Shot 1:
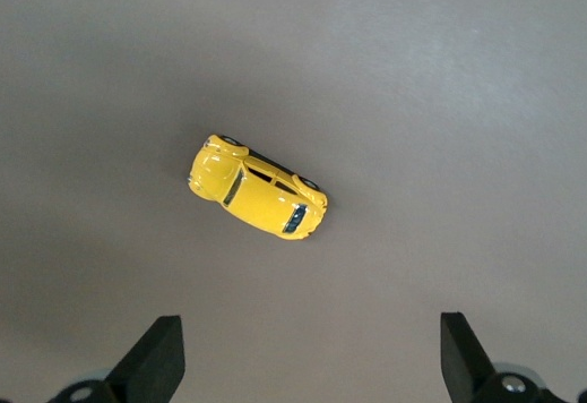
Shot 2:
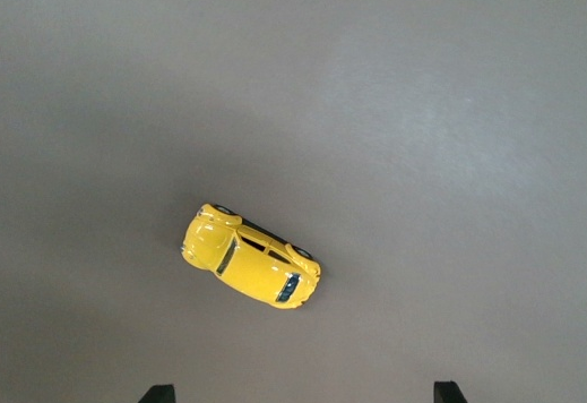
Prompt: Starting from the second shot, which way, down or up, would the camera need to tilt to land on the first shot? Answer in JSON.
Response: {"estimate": "down"}

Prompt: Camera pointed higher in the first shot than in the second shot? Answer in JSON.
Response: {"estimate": "no"}

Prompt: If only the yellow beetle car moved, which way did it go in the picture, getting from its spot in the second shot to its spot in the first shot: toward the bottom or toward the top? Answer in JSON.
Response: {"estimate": "toward the top"}

